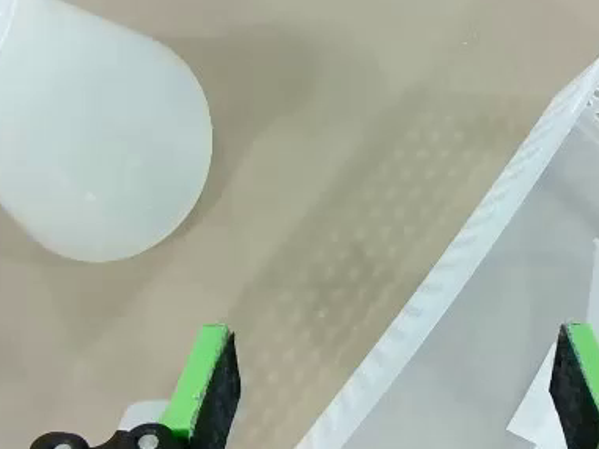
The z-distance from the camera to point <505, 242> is 269 mm.
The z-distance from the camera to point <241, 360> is 262 mm.
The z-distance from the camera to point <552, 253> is 269 mm.
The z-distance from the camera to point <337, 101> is 268 mm.
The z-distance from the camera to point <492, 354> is 265 mm.
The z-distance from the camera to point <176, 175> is 233 mm.
